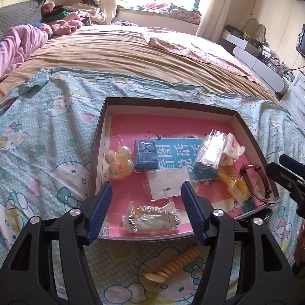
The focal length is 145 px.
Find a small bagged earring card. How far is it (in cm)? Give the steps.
Location: (166, 184)
Edges: (167, 169), (171, 197)
Span in pixels = √((171 - 167)² + (197 - 169)²) = 28 px
Real span ≈ 3.9 cm
Distance from the camera = focal length × real span / span in pixels = 145 × 3.9 / 28 = 20.2 cm
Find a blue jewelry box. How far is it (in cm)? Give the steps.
Location: (145, 154)
Edges: (135, 155), (156, 154)
Span in pixels = √((156 - 135)² + (155 - 154)²) = 21 px
Real span ≈ 2.8 cm
Distance from the camera = focal length × real span / span in pixels = 145 × 2.8 / 21 = 19.3 cm
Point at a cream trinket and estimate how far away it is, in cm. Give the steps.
Location: (120, 162)
Edges: (106, 163), (130, 159)
Span in pixels = √((130 - 106)² + (163 - 159)²) = 24 px
Real span ≈ 3.1 cm
Distance from the camera = focal length × real span / span in pixels = 145 × 3.1 / 24 = 18.7 cm
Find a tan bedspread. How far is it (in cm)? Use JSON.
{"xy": [122, 54], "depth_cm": 49.1}
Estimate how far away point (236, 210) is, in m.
0.19
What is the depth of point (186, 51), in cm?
60.6
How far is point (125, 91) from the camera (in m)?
0.32
